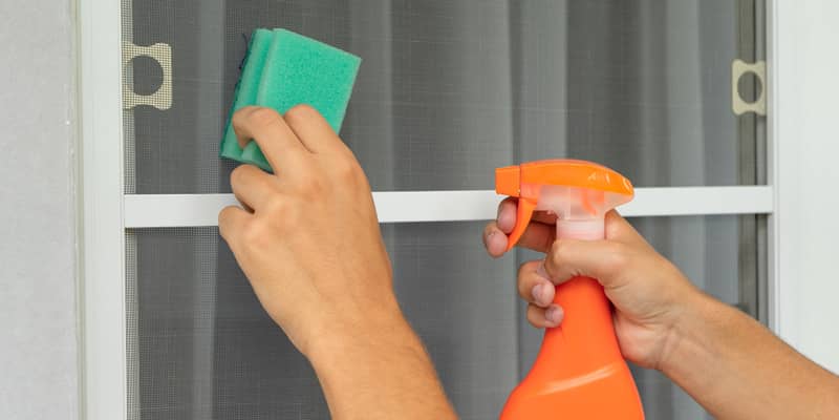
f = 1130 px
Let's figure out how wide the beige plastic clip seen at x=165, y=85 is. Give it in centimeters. Somewhere near 4.1 cm.
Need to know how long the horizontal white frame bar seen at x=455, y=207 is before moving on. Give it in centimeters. About 48.1 cm, I think.
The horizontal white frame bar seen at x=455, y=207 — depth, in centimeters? Somewhere near 84.2 cm.
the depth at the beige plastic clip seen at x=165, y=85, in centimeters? 79.1 cm.
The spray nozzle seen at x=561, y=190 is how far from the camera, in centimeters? Roughly 71.2 cm from the viewpoint.
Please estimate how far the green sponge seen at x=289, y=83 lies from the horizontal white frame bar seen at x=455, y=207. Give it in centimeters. I get 18.2 cm.
